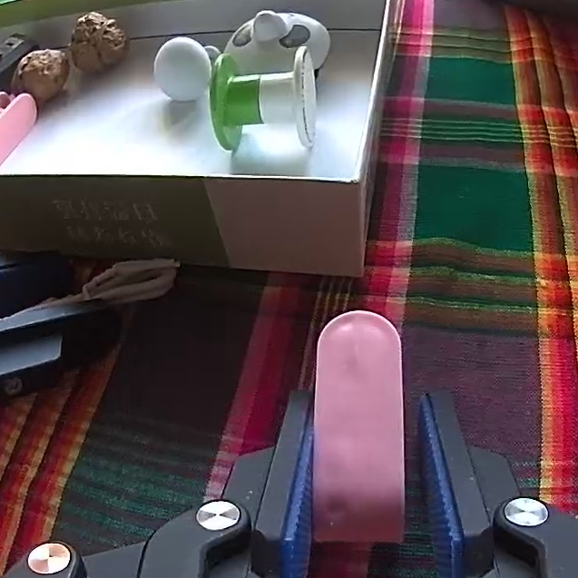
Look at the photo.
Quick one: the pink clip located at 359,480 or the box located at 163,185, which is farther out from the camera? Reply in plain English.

When the box located at 163,185 and the pink clip located at 359,480 are compared by camera distance, the farther is the box.

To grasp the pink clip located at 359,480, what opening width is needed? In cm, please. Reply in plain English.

From the image, the width of the pink clip located at 359,480 is estimated at 1.7 cm.

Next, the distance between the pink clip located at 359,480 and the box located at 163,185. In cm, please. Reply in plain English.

The distance from the pink clip located at 359,480 to the box located at 163,185 is 8.4 cm.

